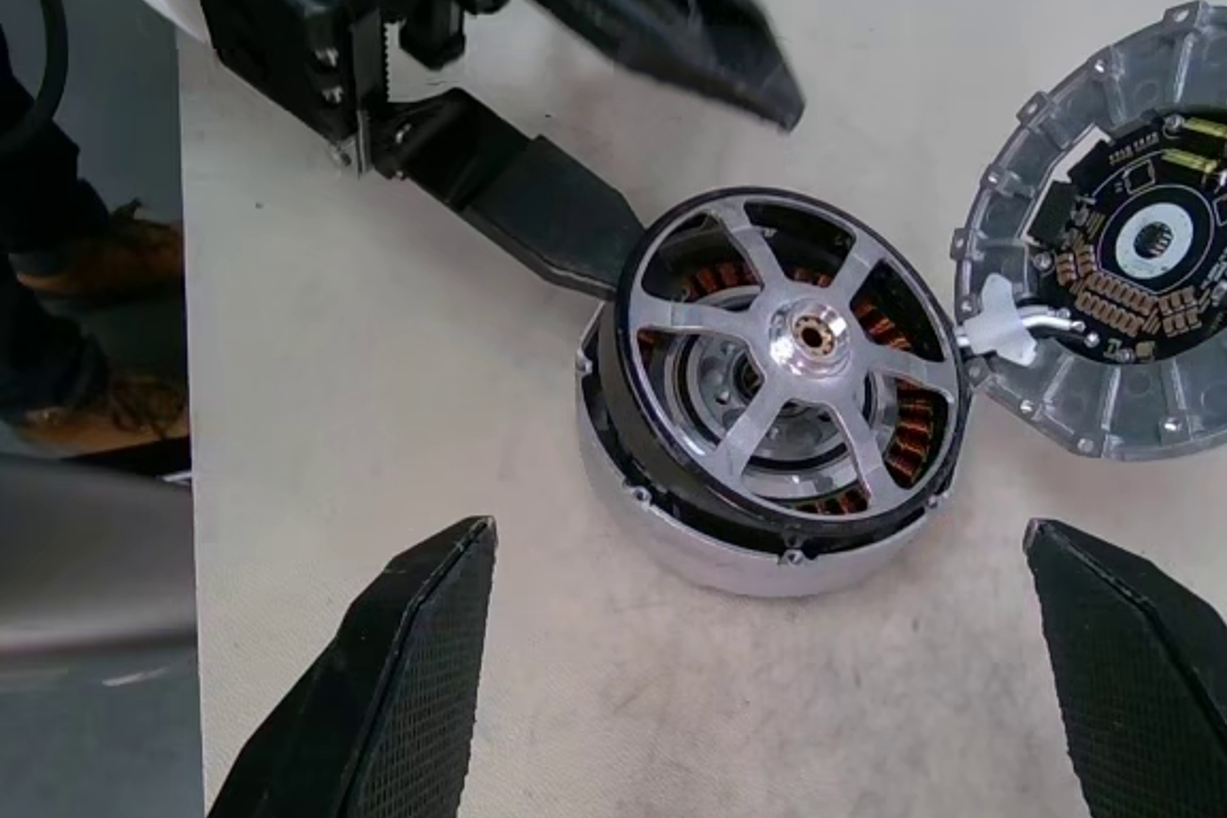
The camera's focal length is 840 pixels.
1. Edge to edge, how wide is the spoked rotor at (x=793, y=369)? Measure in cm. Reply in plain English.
Side to side, the width of the spoked rotor at (x=793, y=369) is about 8 cm.
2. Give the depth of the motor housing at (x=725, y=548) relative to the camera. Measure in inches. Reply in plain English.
The distance from the camera to the motor housing at (x=725, y=548) is 7 in.
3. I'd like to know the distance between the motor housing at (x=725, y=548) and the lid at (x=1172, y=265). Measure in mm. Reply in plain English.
distance from the motor housing at (x=725, y=548) to the lid at (x=1172, y=265) is roughly 104 mm
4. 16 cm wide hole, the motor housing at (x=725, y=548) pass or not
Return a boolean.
True
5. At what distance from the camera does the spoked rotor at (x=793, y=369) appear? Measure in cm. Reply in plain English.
In camera coordinates, the spoked rotor at (x=793, y=369) has a depth of 17 cm.
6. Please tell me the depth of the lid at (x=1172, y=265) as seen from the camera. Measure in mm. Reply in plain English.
The z-distance from the camera to the lid at (x=1172, y=265) is 162 mm.
